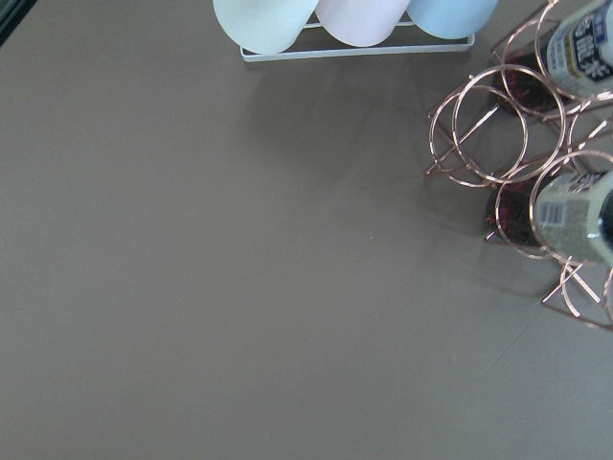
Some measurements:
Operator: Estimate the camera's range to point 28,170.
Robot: Around 43.2 centimetres
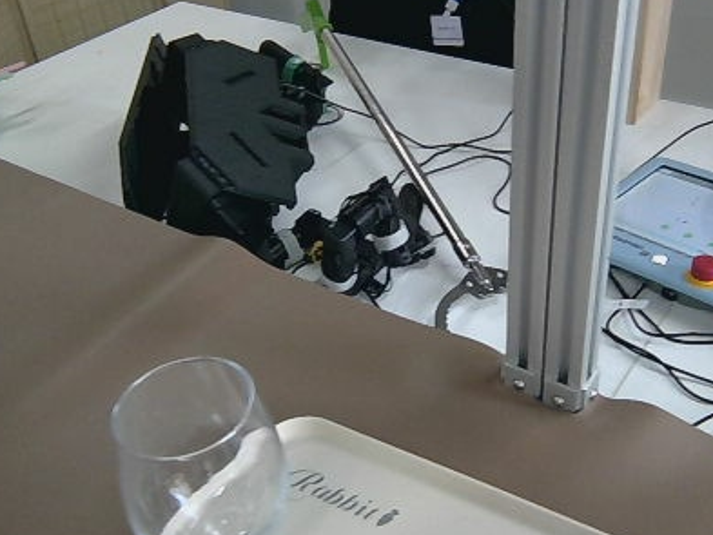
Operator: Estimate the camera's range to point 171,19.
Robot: Around 165.4 centimetres
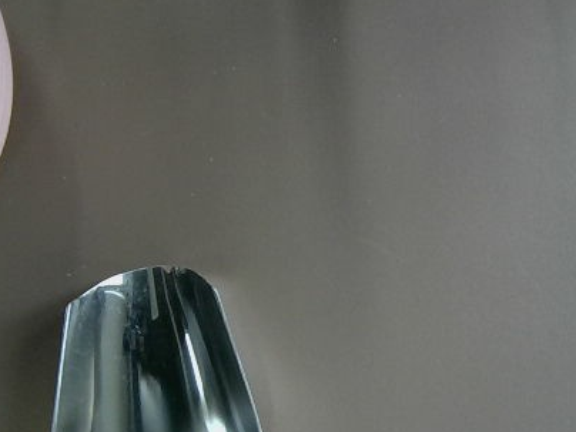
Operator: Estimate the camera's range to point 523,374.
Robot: Around 31.6 centimetres
